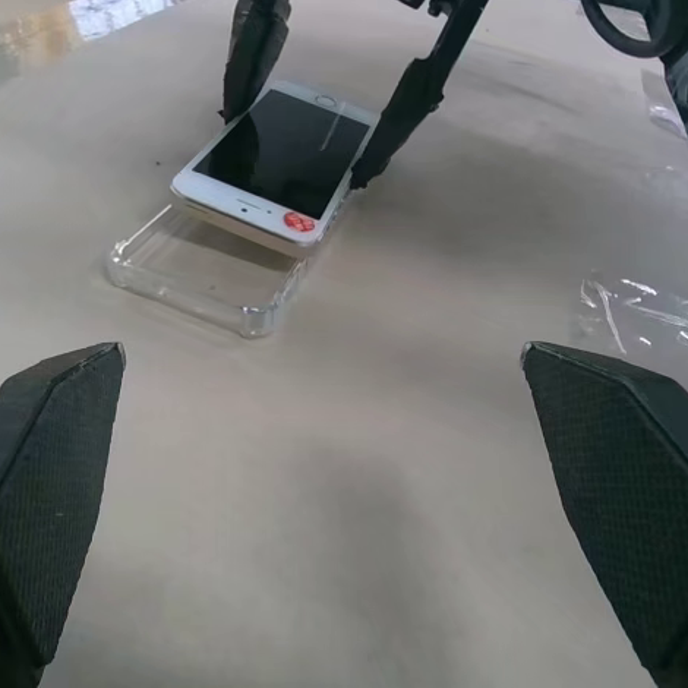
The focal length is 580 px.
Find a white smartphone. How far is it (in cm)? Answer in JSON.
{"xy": [268, 182], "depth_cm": 20.9}
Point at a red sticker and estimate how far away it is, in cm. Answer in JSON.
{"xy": [294, 220], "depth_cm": 19.5}
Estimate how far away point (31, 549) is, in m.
0.064
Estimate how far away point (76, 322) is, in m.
0.165
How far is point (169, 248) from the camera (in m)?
0.192
